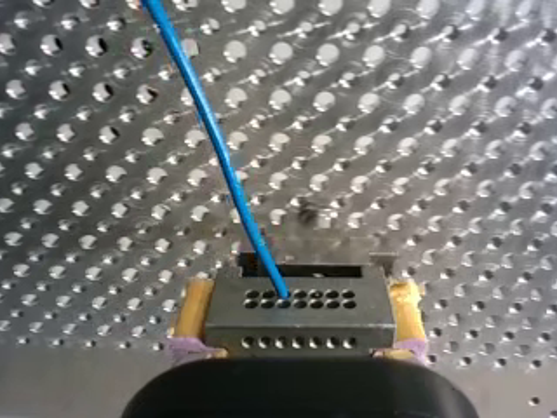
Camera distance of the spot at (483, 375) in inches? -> around 12.0 inches
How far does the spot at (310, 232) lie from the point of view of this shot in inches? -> around 10.5 inches
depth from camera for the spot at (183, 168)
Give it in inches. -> around 10.0 inches
